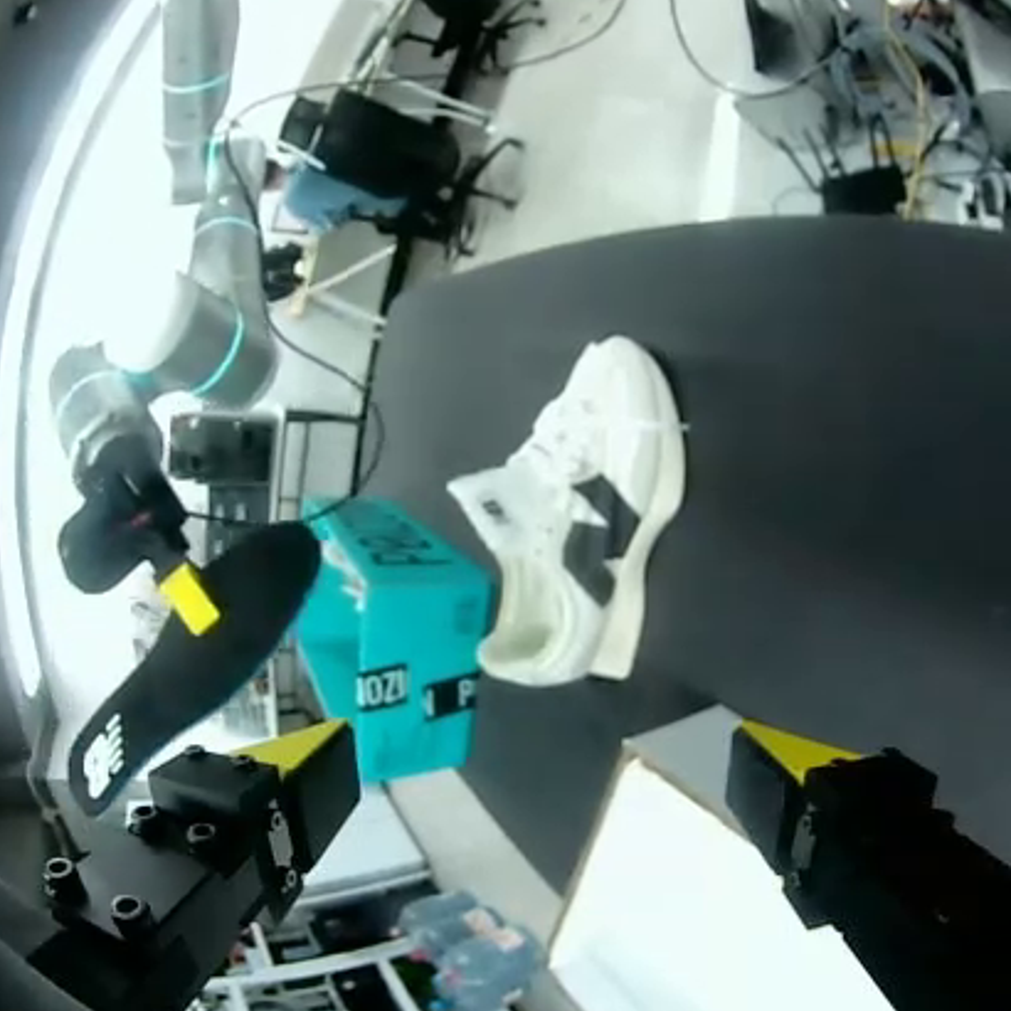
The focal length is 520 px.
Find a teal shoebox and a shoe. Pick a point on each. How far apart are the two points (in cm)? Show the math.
Teal shoebox: pixel (388, 632), depth ≈ 54.9 cm
Shoe: pixel (575, 509), depth ≈ 37.8 cm
Gap in the image plane ≈ 23.2 cm
Depth gap = 54.9 - 37.8 = 17.1 cm
Total distance = √(gap in the image plane² + depth gap²) = √(23.2² + 17.1²) = 28.8 cm
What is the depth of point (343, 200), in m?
1.819
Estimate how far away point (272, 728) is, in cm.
300.2
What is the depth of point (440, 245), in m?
2.607
